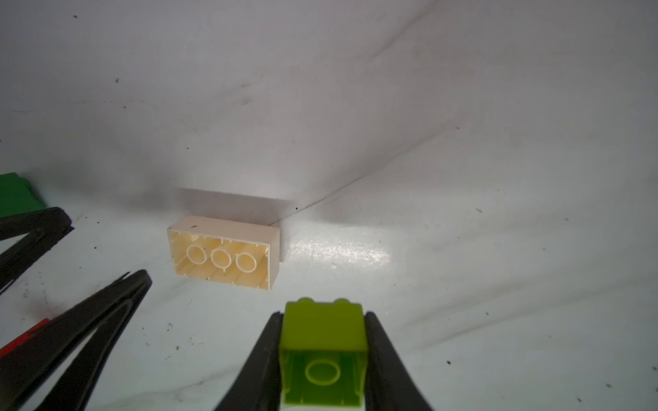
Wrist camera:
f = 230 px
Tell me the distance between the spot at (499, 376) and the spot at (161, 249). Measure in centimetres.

The 3D distance between the spot at (499, 376) and the spot at (161, 249) comes to 26.3 centimetres.

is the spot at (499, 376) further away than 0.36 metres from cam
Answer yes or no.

no

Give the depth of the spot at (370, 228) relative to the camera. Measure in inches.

The range from the camera to the spot at (370, 228) is 5.7 inches.

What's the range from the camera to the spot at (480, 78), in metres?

The depth of the spot at (480, 78) is 0.113 metres.

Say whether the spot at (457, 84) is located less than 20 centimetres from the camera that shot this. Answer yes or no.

yes

